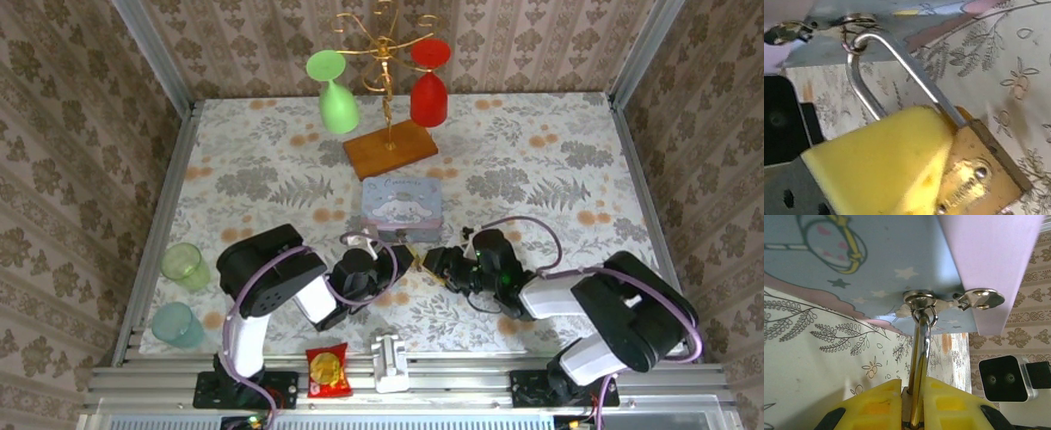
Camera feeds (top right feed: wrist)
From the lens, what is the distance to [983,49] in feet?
0.47

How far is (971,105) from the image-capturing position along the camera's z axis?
15.5 cm

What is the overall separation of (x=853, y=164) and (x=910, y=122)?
1.9cm

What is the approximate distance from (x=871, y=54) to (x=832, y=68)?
0.19 meters

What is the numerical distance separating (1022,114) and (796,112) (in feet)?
0.35

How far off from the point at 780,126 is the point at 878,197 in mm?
91

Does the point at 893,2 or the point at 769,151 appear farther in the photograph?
the point at 769,151

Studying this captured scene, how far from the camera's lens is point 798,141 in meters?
0.18

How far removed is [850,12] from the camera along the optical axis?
131 mm

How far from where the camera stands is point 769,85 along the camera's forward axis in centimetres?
18.5

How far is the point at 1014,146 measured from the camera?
132mm

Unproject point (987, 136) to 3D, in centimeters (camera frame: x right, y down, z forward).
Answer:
(2.2, 0.8, 10.6)

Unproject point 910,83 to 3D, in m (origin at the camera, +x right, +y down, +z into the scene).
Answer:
(0.002, -0.012, 0.207)

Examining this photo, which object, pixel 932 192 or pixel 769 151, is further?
pixel 769 151

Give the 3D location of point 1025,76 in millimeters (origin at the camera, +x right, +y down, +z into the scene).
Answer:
(37, -10, 123)

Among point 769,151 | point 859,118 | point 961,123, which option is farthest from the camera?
point 859,118

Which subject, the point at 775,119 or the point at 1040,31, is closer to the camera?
the point at 1040,31

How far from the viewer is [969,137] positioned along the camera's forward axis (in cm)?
10.6

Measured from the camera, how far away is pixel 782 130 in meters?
0.18

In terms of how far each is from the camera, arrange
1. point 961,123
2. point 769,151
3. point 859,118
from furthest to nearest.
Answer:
point 859,118 → point 769,151 → point 961,123

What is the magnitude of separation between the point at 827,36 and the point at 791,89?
5.2 cm

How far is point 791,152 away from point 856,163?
79 millimetres

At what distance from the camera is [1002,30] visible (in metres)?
0.13
